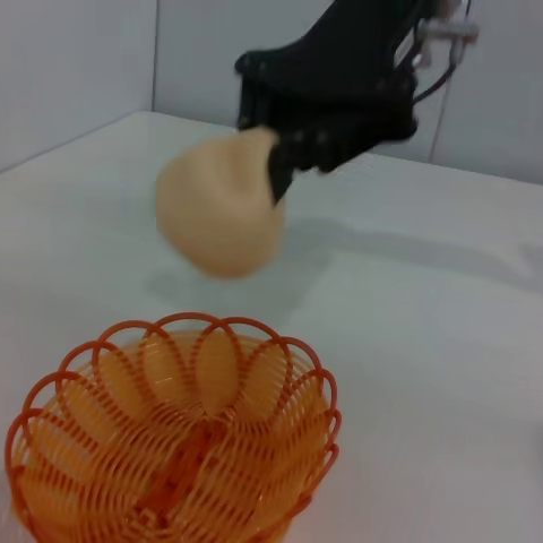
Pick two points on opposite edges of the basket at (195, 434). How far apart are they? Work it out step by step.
True size ≈ 17.5 cm
Edges: (10, 428), (338, 428)
Apparent size = 338 − 10 = 328 px
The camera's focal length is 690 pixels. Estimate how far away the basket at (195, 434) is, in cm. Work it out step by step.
Distance = focal length × true size / apparent size = 690 × 17.5 / 328 = 36.8 cm
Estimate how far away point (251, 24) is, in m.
0.88
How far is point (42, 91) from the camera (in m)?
0.71
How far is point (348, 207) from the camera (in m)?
0.72
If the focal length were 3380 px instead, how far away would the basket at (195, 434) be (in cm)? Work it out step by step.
Distance = focal length × true size / apparent size = 3380 × 17.5 / 328 = 180.3 cm
